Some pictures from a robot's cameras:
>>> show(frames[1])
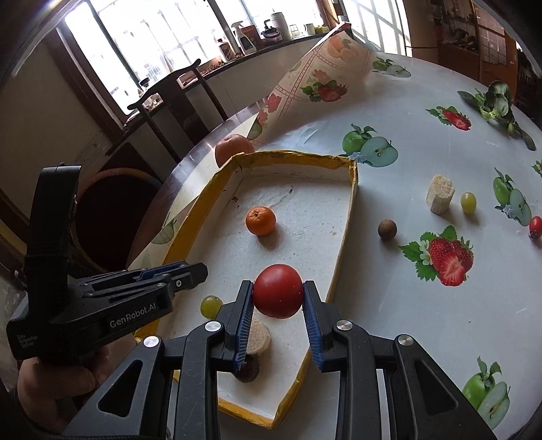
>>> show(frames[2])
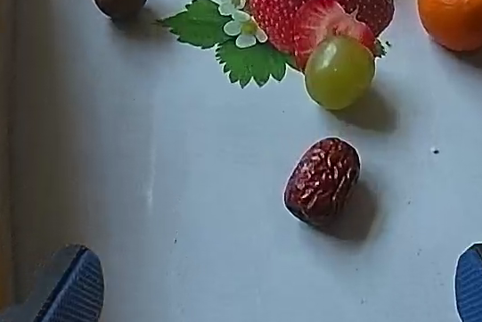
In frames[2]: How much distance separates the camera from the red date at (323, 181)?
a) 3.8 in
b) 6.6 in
b) 6.6 in
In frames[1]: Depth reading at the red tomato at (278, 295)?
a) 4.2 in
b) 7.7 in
a) 4.2 in
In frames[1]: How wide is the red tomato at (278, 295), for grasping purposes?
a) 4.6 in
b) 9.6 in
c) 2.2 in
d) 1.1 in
d) 1.1 in
